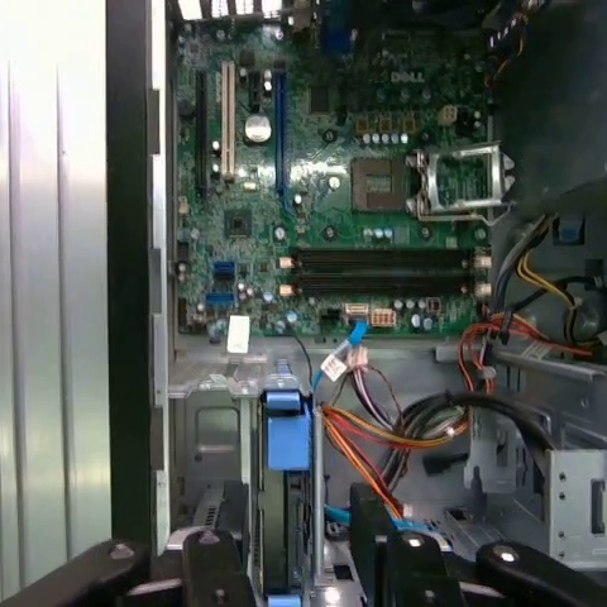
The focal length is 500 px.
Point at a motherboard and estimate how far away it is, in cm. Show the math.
Pixel: (305, 239)
Edge pixels: (332, 39), (332, 334)
Apparent size = 334 - 39 = 295 px
Real size: about 22.9 cm
Distance = focal length * real size / apparent size = 500 * 22.9 / 295 = 38.8 cm
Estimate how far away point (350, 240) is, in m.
0.39
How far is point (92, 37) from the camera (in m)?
0.41
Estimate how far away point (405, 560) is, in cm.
9.9
